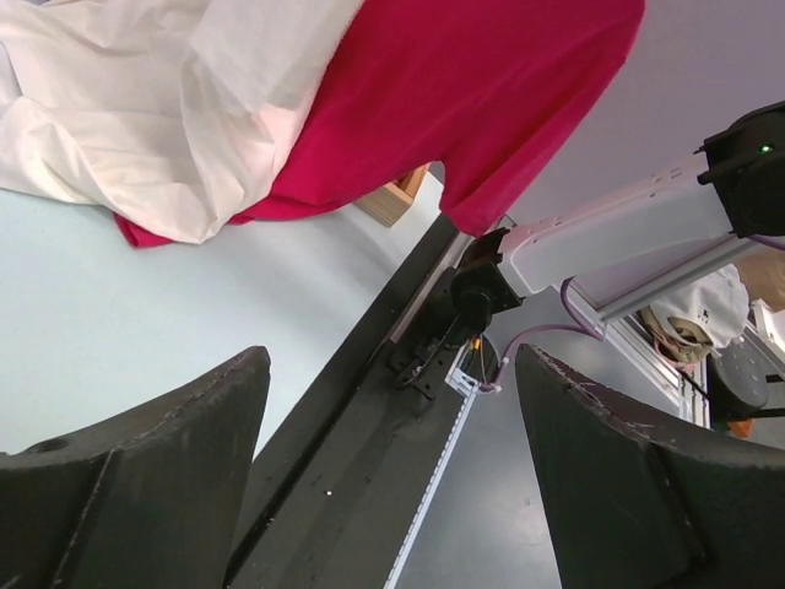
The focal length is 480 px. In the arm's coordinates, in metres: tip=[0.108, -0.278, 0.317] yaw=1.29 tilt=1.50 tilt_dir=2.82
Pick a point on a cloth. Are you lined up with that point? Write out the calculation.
Cloth: at (475, 86)
Going straight down, the gripper lands at: (182, 516)
Offset right in the picture ≈ 0.136 m
Offset up in the picture ≈ 0.360 m
Picture right, in the arm's axes = (cos(yaw), sin(yaw)) = (cos(1.29), sin(1.29)) = (0.277, 0.961)
Picture up, in the arm's axes = (-sin(yaw), cos(yaw)) = (-0.961, 0.277)
Move = offset right × picture right + offset up × picture up = 0.136 × (0.277, 0.961) + 0.360 × (-0.961, 0.277) = (-0.308, 0.230) m
Target = tip + move = (0.108, -0.278) + (-0.308, 0.230) = (-0.200, -0.048) m
Length of the move = √((-0.308)² + 0.230²) = 0.384 m
Lined up (within 0.02 m)? 0.384 ≥ 0.02, so no
